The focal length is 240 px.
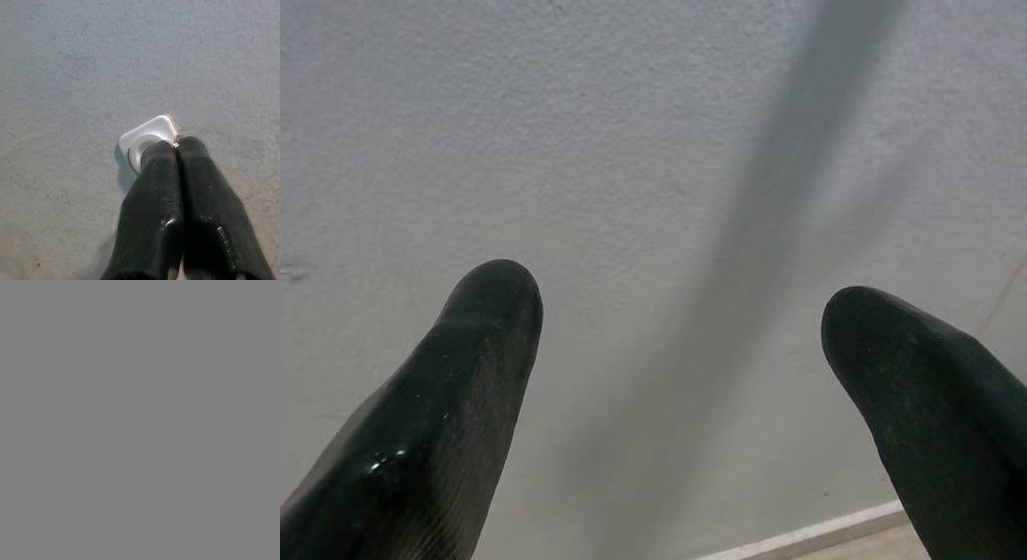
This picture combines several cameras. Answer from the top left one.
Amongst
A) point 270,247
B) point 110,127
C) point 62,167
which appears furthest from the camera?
point 62,167

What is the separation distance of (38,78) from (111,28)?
3.06 inches

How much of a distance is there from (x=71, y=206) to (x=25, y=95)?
4.06 inches

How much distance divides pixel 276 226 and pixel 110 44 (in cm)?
16.1

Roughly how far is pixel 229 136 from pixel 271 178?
34mm

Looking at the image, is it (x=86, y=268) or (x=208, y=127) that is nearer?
(x=208, y=127)

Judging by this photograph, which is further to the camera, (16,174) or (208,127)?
(16,174)

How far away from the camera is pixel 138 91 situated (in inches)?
6.45

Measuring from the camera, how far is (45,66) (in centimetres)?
19.8

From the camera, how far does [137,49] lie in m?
0.161

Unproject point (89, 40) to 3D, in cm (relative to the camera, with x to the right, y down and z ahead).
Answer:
(-3.7, -7.3, 17.7)

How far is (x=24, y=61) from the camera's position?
0.208 m

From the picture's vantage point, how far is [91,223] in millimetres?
197

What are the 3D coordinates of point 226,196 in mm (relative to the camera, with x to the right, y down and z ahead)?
(23, 15, 61)

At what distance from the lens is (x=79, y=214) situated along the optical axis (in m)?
0.202

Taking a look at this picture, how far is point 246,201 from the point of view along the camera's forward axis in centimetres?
14.1

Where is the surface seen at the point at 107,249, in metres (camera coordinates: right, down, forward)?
(-0.026, 0.088, 0.194)

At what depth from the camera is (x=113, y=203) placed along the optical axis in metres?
0.185

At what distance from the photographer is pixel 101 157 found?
0.184 metres

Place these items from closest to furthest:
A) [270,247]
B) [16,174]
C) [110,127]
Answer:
1. [270,247]
2. [110,127]
3. [16,174]

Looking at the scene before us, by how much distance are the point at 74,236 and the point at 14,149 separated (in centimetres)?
9.6

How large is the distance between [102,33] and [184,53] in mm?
64

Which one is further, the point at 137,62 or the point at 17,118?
the point at 17,118
